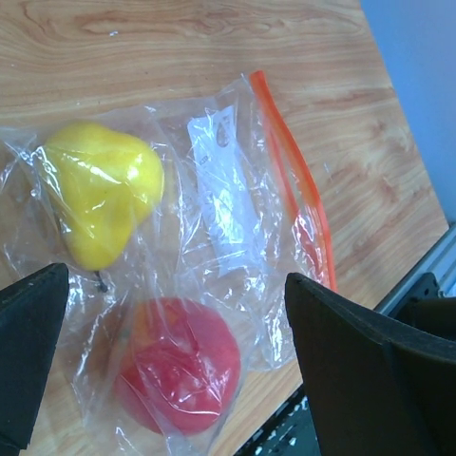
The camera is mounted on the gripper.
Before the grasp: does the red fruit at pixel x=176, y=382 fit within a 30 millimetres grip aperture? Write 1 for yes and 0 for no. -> 0
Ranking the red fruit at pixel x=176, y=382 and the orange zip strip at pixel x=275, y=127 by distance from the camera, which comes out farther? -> The orange zip strip
